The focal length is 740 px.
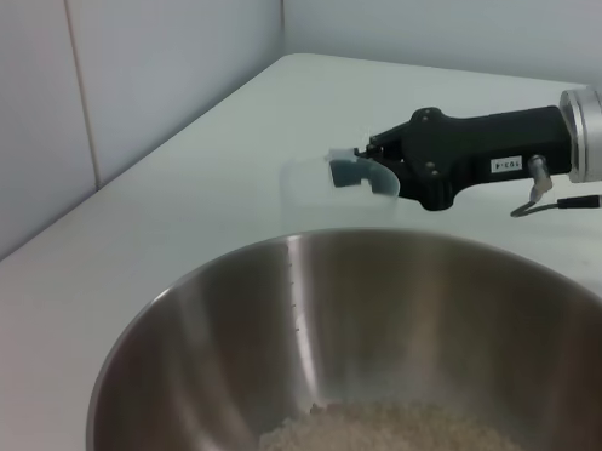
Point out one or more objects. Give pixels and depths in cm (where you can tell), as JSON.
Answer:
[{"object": "clear plastic cup", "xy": [326, 184]}, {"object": "bowl", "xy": [382, 337], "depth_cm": 39.0}]

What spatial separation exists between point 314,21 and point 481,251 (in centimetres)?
59.2

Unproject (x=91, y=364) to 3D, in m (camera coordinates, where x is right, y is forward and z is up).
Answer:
(-0.121, 0.427, -0.080)

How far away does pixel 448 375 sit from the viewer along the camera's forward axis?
0.381 m

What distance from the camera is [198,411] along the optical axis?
347mm

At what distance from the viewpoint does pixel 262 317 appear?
37.5cm

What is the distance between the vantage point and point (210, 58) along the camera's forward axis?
745 mm

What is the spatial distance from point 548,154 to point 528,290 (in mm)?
103

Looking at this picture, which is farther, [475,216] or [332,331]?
[475,216]

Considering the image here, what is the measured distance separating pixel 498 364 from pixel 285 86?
495 mm

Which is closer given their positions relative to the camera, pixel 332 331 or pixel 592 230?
pixel 332 331

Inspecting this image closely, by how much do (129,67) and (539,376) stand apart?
419 mm

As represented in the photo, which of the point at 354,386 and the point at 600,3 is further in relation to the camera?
the point at 600,3

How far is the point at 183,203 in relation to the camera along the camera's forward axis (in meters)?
0.583

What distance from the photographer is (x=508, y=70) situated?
831mm

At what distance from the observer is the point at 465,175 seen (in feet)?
1.424

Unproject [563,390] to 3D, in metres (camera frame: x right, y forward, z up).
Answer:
(0.119, 0.342, -0.075)

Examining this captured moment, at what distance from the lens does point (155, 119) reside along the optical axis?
67.0 centimetres
